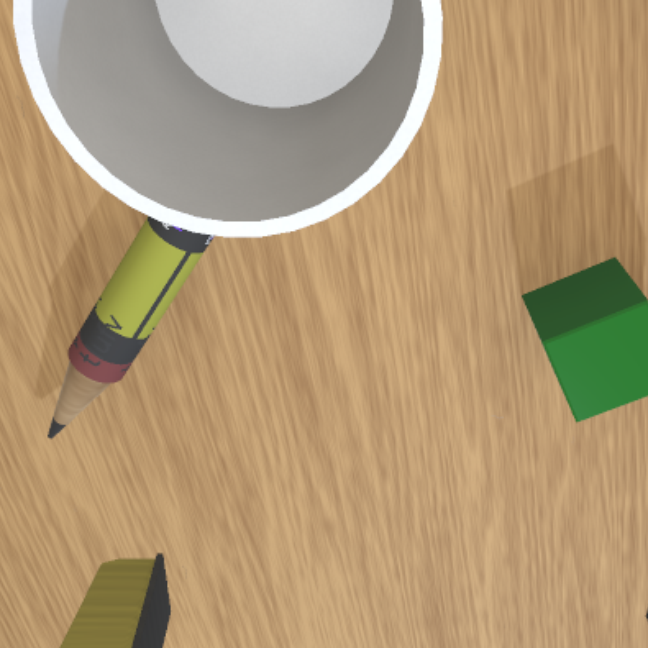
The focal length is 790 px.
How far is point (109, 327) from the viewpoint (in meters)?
0.236

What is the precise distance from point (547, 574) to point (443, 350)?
0.358 ft

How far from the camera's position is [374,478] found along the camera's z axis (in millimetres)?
284

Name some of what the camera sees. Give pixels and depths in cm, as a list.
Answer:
- mug (228,22): 20.7 cm
- marker (127,314): 23.3 cm
- block (601,338): 22.0 cm

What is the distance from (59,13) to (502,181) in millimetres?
136

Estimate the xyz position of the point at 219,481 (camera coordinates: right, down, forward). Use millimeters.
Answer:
(-37, 56, 287)

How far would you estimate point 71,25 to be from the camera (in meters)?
0.143

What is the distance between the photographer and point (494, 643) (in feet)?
1.061

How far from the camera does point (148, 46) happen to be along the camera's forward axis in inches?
7.48

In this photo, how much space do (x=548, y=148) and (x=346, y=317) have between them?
0.265 ft

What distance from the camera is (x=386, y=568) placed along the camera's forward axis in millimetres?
305

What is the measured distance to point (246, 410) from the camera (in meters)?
0.272

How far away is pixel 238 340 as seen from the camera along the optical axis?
0.259 metres

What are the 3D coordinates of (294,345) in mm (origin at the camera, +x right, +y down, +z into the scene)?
(-10, 7, 259)

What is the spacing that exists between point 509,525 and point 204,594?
0.120 metres
